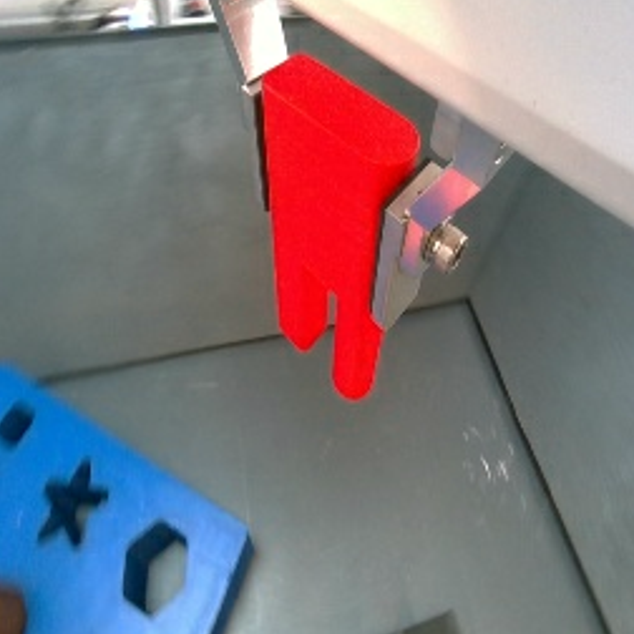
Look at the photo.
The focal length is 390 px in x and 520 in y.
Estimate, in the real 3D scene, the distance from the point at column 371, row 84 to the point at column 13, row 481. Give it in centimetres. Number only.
37.0
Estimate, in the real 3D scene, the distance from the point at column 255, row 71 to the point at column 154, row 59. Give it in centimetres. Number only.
25.3
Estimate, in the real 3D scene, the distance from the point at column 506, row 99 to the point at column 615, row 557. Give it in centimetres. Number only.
33.3
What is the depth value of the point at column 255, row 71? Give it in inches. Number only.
4.9
